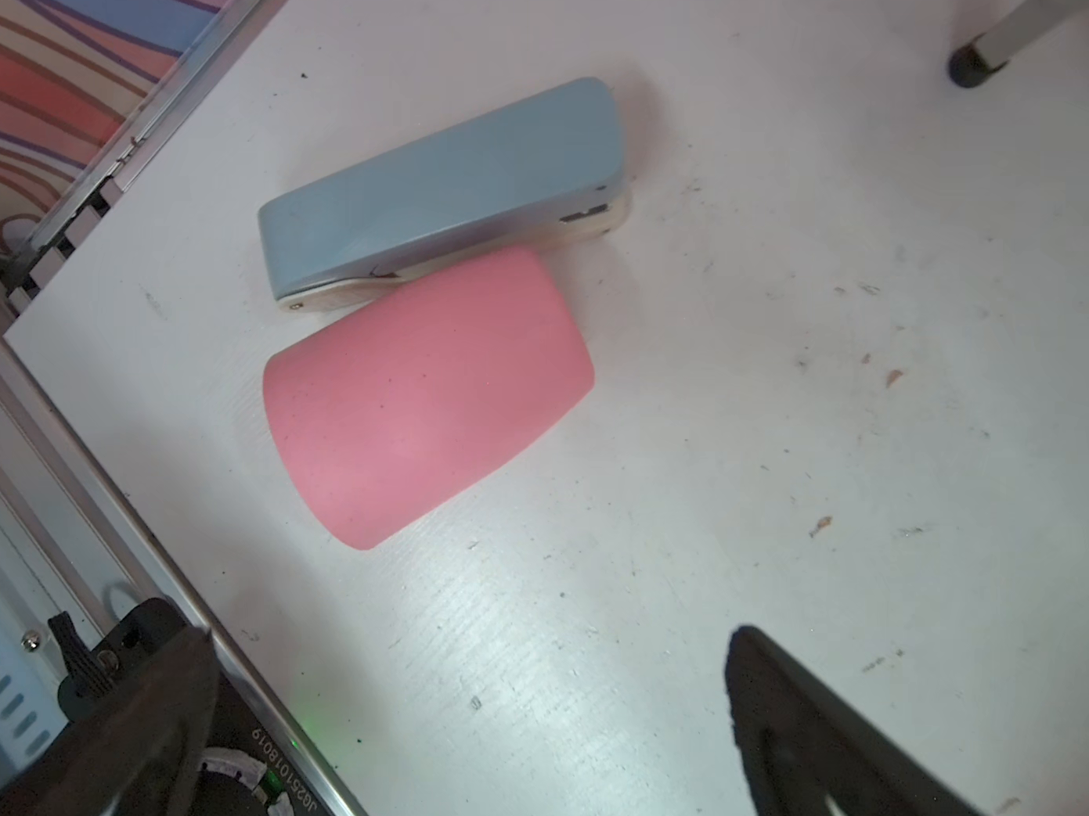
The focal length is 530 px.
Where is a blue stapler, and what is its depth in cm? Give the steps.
Position in the image: (446, 192)
Edges: (266, 264), (626, 144)
Size in the image = sqrt((626 - 266)^2 + (264 - 144)^2) = 379 px
Real size: about 13.8 cm
Distance from the camera = focal length * real size / size in the image = 530 * 13.8 / 379 = 19.3 cm
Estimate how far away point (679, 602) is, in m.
0.227
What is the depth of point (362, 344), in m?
0.179
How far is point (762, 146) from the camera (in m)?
0.223
